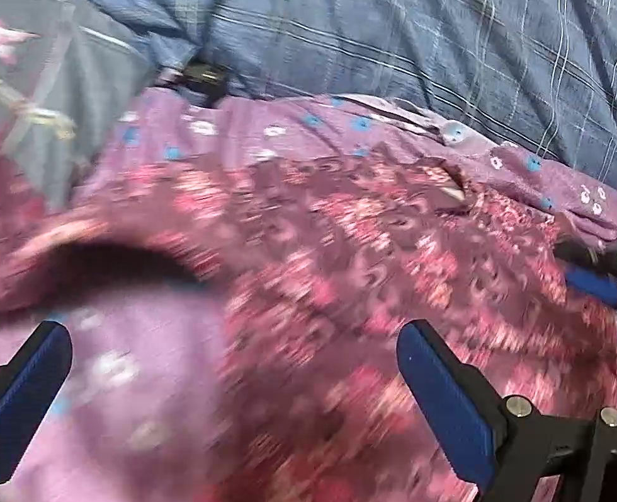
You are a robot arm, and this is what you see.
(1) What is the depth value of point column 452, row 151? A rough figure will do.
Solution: Looks like 0.45 meters.
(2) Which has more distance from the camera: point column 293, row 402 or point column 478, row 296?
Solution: Point column 478, row 296.
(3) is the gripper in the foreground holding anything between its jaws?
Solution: nothing clearly gripped, jaws are wide open
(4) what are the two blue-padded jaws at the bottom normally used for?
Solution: gripping and picking things up
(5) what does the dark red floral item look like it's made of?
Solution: It looks like soft woven fabric.
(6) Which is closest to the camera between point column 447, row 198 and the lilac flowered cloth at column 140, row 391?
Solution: The lilac flowered cloth at column 140, row 391, I think.
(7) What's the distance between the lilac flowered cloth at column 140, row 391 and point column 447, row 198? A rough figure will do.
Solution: ~0.33 meters
